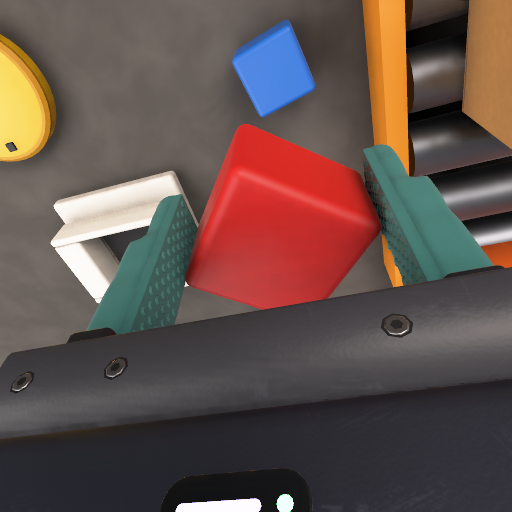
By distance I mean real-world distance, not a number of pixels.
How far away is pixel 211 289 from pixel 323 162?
61 mm

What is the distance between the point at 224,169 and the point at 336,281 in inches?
2.12

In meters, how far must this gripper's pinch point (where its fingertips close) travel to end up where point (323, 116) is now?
0.218

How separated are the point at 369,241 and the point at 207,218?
53 millimetres

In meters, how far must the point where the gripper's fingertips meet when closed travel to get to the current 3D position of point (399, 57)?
0.180

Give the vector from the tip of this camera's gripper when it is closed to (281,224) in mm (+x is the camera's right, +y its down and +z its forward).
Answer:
(1, 16, -38)

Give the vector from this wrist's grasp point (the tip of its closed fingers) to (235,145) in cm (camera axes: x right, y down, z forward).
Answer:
(-1.4, -0.9, -3.4)

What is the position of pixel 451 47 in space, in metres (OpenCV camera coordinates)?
(0.142, -0.152, 0.265)

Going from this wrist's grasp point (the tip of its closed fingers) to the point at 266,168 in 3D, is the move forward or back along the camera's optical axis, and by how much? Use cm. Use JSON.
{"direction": "back", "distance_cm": 4.3}

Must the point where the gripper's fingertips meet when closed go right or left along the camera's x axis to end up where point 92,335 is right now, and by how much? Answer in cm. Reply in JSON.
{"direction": "left", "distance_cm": 4.8}

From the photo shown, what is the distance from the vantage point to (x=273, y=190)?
10.5 centimetres

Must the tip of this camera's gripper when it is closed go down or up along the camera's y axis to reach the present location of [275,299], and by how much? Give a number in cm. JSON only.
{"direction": "down", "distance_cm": 4.2}

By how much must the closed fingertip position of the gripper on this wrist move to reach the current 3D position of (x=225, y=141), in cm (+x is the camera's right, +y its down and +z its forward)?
(-3.7, -8.5, 20.2)

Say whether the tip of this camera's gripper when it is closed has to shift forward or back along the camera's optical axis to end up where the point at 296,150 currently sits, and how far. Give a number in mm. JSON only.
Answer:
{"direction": "back", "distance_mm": 21}

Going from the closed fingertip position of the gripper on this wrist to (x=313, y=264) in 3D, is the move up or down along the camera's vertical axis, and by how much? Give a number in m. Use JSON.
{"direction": "down", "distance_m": 0.029}

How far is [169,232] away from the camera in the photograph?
0.431 feet

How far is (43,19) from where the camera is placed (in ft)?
0.964

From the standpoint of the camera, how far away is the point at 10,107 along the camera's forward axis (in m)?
0.317

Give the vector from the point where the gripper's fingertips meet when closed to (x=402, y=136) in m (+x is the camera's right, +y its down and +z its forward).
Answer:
(0.109, -0.069, 0.139)

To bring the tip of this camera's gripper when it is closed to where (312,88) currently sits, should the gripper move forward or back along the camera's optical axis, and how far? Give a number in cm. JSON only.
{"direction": "forward", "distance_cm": 13.3}
